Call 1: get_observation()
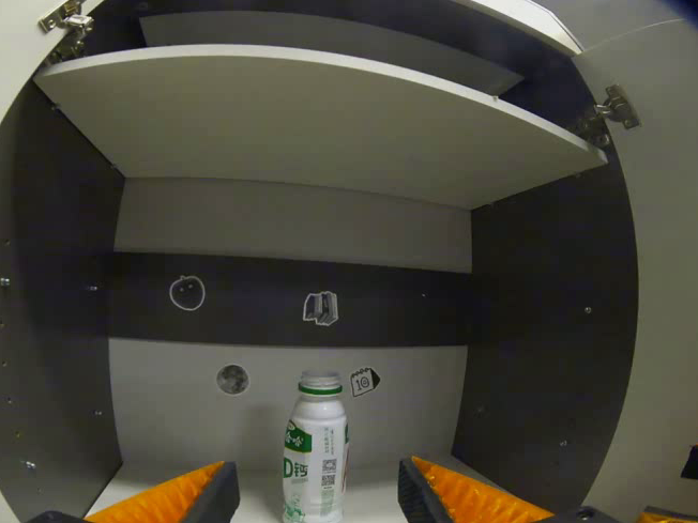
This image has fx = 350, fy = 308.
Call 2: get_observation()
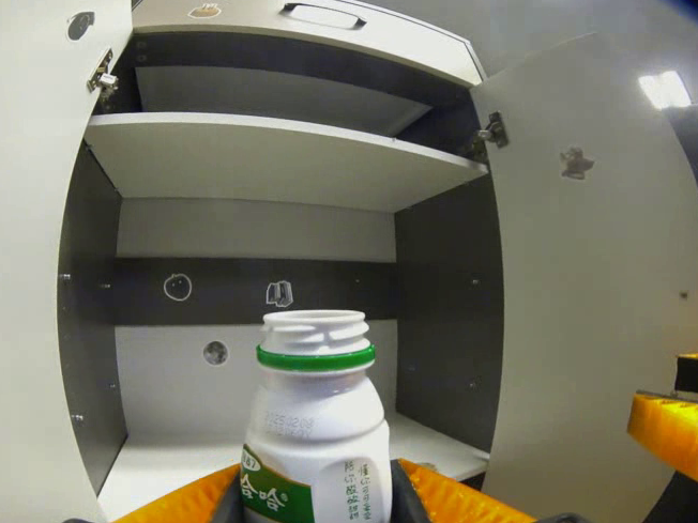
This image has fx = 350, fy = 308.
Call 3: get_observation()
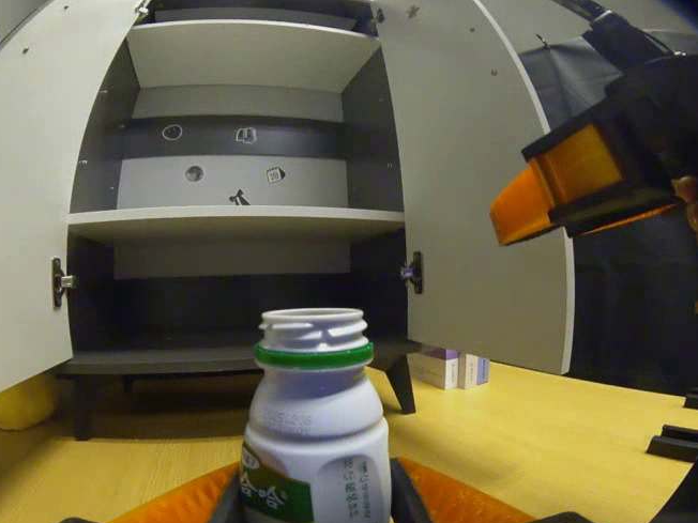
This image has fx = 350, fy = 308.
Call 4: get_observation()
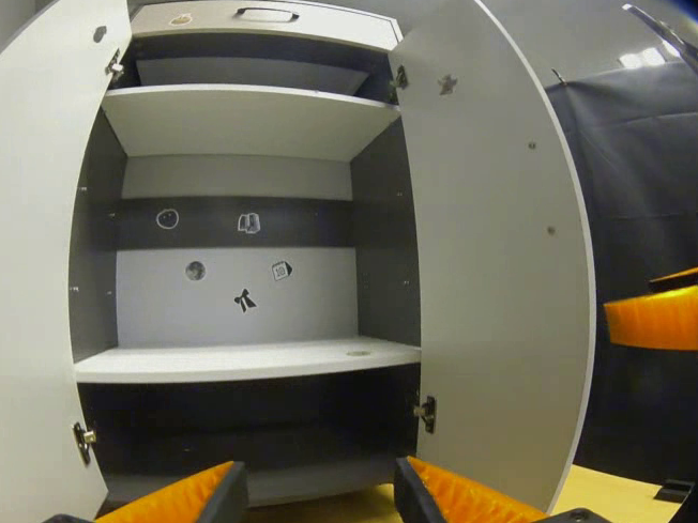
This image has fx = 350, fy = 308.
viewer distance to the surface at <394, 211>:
0.59 metres
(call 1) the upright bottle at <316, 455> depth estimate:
0.26 metres
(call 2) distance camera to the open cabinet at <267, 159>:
0.41 metres
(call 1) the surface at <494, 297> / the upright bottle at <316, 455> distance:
0.33 metres
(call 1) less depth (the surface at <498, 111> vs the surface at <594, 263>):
the surface at <498, 111>
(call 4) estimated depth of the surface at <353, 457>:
0.49 metres
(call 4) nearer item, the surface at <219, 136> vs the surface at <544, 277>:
the surface at <544, 277>
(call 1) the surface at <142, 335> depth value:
0.36 metres
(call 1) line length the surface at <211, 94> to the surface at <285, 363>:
0.35 metres
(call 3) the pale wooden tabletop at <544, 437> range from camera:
0.37 metres
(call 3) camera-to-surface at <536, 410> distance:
0.47 metres
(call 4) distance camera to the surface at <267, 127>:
0.60 metres
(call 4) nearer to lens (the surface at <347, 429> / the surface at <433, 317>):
the surface at <433, 317>
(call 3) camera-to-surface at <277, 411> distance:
0.09 metres
